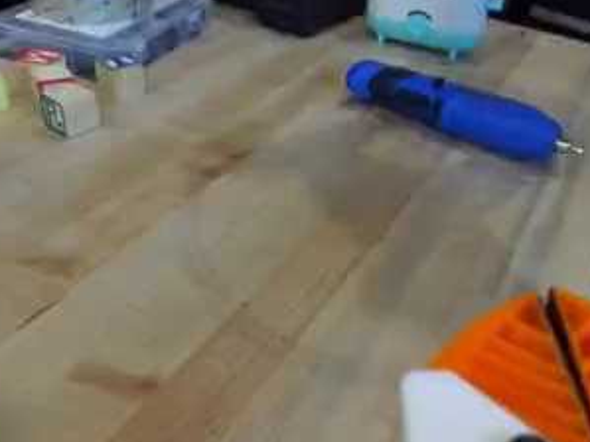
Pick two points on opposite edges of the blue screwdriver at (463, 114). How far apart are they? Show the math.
True size ≈ 4.0 cm
Opposite edges: (456, 135), (473, 90)
Size in pixels = sqrt((473 - 456)^2 + (135 - 90)^2) = 48 px
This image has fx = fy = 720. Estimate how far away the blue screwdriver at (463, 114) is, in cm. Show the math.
Depth = focal length * true size / size in pixels = 720 * 4.0 / 48 = 60.0 cm
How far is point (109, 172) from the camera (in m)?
0.530
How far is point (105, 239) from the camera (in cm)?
46.6
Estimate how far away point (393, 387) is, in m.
0.392
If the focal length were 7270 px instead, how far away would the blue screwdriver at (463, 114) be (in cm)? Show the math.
Depth = focal length * true size / size in pixels = 7270 * 4.0 / 48 = 605.8 cm
